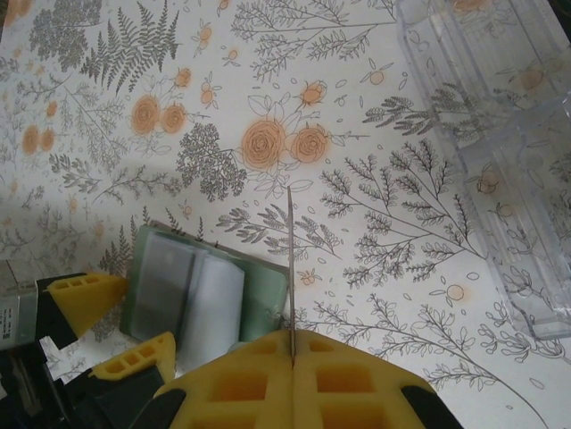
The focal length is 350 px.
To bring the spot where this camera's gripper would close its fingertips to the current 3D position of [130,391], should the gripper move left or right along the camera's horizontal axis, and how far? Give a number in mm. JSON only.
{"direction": "left", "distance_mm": 100}

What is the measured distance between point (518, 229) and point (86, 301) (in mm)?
329

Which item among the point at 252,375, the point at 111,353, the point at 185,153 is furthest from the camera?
the point at 111,353

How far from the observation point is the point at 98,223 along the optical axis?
0.367 metres

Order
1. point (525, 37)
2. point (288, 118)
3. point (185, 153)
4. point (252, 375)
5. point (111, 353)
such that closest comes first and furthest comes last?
point (252, 375)
point (525, 37)
point (288, 118)
point (185, 153)
point (111, 353)

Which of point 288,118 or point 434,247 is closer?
point 434,247

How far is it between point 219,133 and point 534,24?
0.228m

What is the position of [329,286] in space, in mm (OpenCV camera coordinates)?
(29, 50, 242)

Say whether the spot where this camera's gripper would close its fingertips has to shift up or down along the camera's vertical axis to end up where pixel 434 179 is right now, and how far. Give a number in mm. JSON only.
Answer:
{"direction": "up", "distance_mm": 57}

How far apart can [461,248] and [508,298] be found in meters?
0.036

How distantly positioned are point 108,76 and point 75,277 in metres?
0.221

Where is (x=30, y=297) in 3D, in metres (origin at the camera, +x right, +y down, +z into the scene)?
(-0.150, 0.048, 0.200)

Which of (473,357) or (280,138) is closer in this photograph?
(473,357)

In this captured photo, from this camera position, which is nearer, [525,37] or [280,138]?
[525,37]

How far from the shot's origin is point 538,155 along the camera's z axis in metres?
0.191

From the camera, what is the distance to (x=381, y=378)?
6.6 cm

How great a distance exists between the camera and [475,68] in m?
0.209

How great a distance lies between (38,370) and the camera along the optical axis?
233 millimetres

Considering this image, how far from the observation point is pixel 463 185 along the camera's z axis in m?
0.207

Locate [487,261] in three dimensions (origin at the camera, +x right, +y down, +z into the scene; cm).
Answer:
(11.4, 2.7, 19.8)

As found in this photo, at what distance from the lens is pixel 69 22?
1.403 feet

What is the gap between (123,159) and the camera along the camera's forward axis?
356 mm

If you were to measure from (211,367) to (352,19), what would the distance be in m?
0.256

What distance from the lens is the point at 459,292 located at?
20.4cm

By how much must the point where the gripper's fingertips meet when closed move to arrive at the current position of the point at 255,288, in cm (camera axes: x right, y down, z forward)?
(-2.6, 2.1, 17.2)

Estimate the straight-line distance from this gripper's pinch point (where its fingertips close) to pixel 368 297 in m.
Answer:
0.146

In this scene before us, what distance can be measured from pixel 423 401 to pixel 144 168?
1.098 feet
